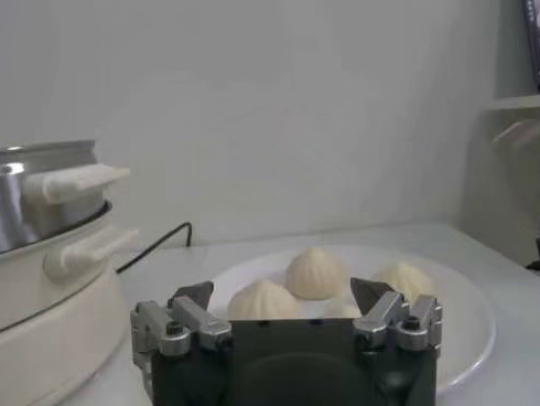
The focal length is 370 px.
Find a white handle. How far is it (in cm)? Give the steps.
Pixel: (56, 187)
Endpoints: (24, 192), (128, 175)
Apparent span = √((128 - 24)² + (192 - 175)²) = 105 px
Physical span ≈ 8.3 cm
Depth = focal length × physical span / apparent span = 370 × 8.3 / 105 = 29.2 cm
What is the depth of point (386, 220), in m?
0.725
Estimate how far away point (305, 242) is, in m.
0.671
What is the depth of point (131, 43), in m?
0.614
